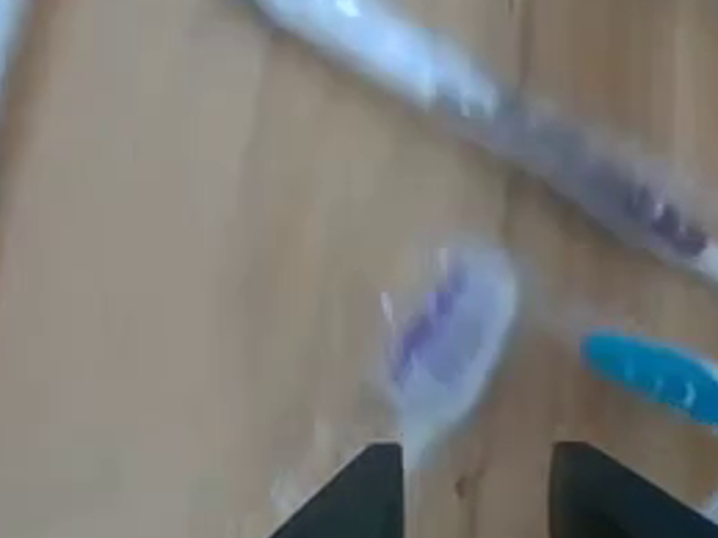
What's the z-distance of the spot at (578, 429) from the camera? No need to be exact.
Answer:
Depth: 164 mm.
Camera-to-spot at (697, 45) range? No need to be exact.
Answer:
About 193 mm from the camera.
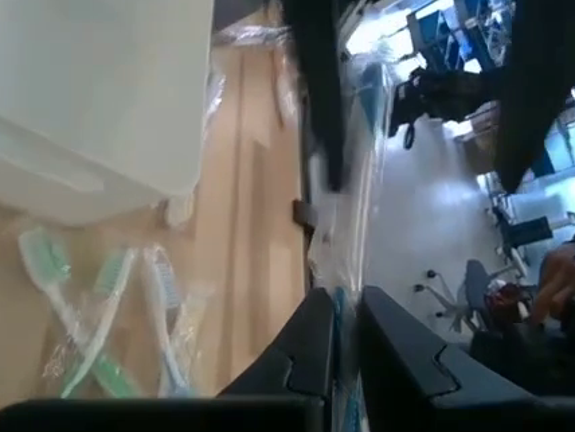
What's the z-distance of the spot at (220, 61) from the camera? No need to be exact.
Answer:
Depth: 433 mm.
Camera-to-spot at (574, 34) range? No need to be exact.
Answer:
About 78 mm from the camera.
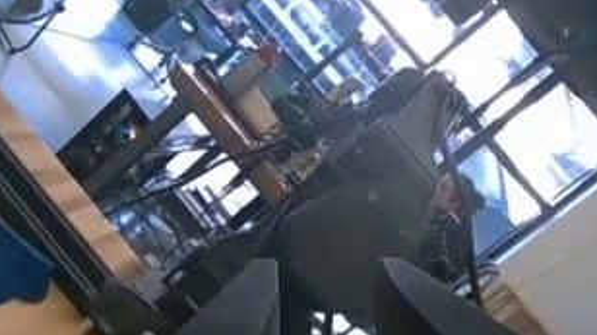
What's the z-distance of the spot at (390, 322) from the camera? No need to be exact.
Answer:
Depth: 94 mm.
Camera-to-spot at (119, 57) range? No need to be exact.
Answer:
About 4476 mm from the camera.
